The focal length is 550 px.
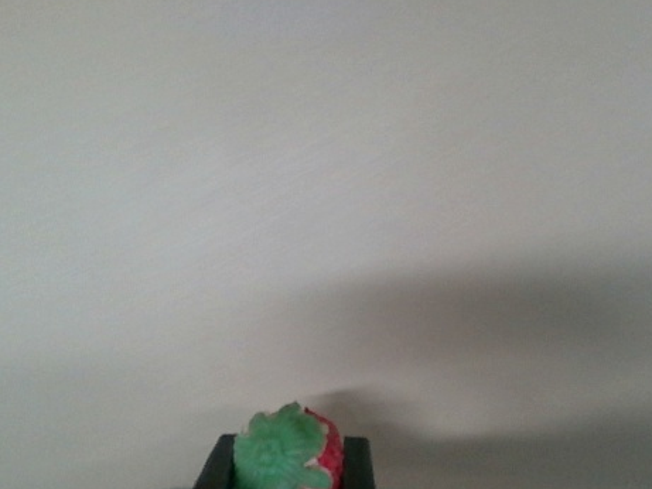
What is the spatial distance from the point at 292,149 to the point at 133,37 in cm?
6.4

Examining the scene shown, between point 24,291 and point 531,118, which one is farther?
point 24,291

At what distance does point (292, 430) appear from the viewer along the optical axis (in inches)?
5.58

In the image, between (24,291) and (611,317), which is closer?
(611,317)

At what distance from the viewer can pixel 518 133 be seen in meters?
0.167

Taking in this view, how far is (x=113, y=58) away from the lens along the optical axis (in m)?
0.181

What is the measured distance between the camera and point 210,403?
0.179 meters

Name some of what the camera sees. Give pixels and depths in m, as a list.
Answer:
- small red strawberry [296, 478]: 0.133 m

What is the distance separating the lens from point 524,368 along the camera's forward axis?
167mm

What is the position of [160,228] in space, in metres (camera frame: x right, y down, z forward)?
(-0.054, -0.005, 0.181)

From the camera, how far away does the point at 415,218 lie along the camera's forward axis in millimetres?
171

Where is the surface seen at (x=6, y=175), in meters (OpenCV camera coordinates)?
(-0.108, -0.023, 0.187)

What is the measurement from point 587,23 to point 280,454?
152 mm

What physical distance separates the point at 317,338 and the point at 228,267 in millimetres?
37

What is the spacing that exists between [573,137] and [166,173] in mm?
128

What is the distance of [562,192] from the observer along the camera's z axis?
16.6 cm

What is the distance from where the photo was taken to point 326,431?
0.470 feet

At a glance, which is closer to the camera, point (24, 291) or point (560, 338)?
point (560, 338)
